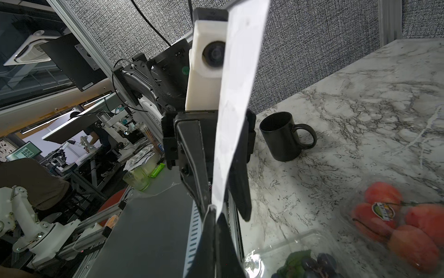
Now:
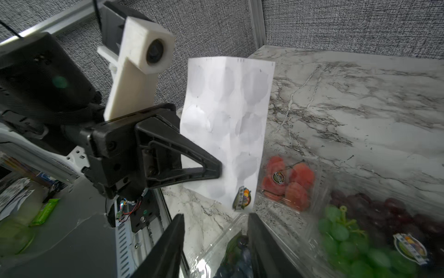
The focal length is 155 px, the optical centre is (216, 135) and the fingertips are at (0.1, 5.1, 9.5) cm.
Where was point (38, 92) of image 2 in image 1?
[171, 78]
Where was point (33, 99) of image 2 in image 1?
[168, 82]
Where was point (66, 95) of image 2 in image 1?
[184, 81]
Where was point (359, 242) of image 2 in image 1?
out of view
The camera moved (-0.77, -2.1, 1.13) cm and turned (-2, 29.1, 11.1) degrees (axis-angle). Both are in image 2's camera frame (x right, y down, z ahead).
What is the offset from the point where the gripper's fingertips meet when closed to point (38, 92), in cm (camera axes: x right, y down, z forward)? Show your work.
Same point in image 1: (171, 78)
Lens distortion: small, but non-square pixels can throw off triangulation
Depth ≈ 13.5 cm
Right of the camera ≈ -15.6 cm
Down from the camera ≈ -3.4 cm
From the fingertips = (right, down, depth) - fingertips = (-15.6, -3.4, 13.5) - (0.1, 5.1, 9.5) = (-15.7, -8.5, 4.0) cm
Is that point where the fingertips would close? no
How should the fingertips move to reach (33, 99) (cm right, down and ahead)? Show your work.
Same point in image 1: (168, 82)
Lens distortion: small, but non-square pixels can throw off triangulation
Depth ≈ 13.5 cm
Right of the camera ≈ -16.0 cm
Down from the camera ≈ -2.9 cm
From the fingertips = (right, down, depth) - fingertips = (-16.0, -2.9, 13.5) - (0.1, 5.1, 9.5) = (-16.1, -8.0, 4.0) cm
Is that point where the fingertips would close? no
